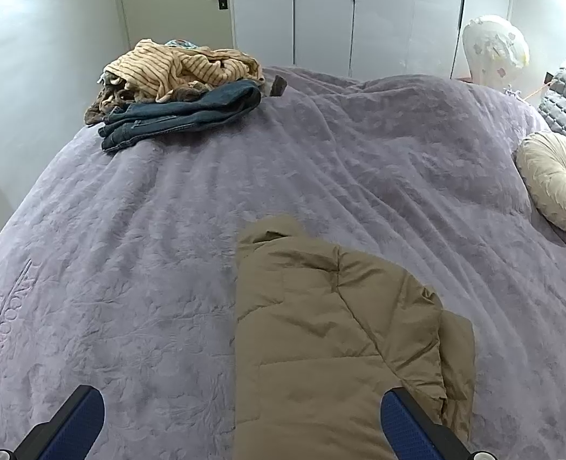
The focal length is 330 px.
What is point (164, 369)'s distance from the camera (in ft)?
1.318

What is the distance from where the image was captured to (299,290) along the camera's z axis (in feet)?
1.270

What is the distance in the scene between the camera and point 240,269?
17.99 inches

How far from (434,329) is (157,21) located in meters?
3.056

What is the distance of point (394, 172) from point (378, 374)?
0.558 meters

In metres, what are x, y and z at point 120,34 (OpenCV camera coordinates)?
(-1.314, -1.809, 2.332)

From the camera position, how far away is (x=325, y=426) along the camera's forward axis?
0.913 ft

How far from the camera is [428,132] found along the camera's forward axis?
0.864 meters

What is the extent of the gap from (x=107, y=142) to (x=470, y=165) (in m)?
0.977

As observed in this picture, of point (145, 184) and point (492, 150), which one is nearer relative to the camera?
point (145, 184)

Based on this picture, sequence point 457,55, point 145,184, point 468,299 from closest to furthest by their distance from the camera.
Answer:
1. point 468,299
2. point 145,184
3. point 457,55

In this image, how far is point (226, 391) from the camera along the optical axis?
38.8 centimetres

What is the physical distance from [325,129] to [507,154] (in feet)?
1.886

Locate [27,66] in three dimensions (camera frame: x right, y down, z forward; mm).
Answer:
(-1349, -1021, 1304)

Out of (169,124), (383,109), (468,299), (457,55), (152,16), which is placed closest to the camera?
(468,299)

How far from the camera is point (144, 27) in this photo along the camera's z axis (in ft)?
7.837

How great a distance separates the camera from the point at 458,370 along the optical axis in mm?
343

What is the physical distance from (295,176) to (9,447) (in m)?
0.759

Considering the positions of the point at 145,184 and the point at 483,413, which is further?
the point at 145,184

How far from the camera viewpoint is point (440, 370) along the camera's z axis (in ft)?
1.118

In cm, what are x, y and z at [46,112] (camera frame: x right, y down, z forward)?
(-134.5, -77.9, 153.7)

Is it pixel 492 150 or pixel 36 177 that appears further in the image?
pixel 36 177

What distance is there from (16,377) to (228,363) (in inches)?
13.45
